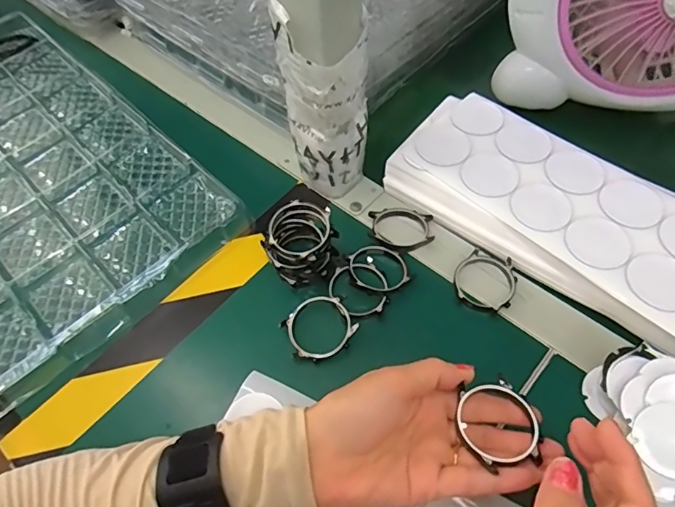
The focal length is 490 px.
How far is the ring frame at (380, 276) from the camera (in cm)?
38.0
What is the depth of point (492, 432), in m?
0.27
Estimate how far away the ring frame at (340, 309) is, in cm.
35.6
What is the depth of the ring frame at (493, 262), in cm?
37.5
